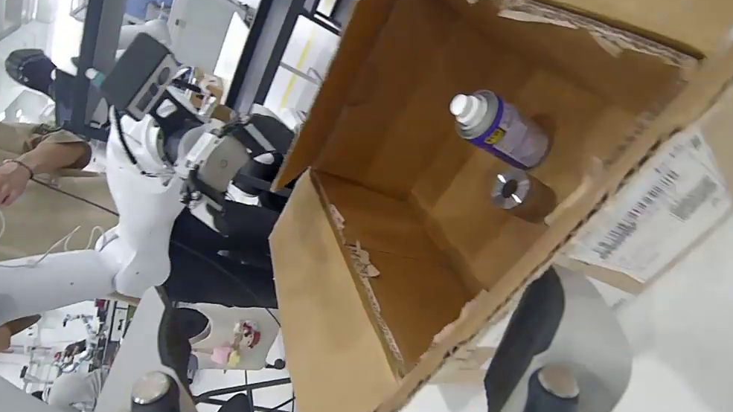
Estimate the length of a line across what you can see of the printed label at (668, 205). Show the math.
Real span ~ 8.3 cm
Endpoints: (604, 268), (715, 160)
Span in pixels = sqrt((715 - 604)**2 + (268 - 160)**2) = 155 px
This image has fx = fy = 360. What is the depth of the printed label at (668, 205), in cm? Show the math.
Distance from the camera = focal length * real span / span in pixels = 360 * 8.3 / 155 = 19.3 cm
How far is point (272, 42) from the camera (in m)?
0.773
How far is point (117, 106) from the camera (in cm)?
29.9
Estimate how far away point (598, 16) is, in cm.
17.6
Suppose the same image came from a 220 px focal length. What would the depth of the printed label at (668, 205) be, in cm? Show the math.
Distance from the camera = focal length * real span / span in pixels = 220 * 8.3 / 155 = 11.8 cm
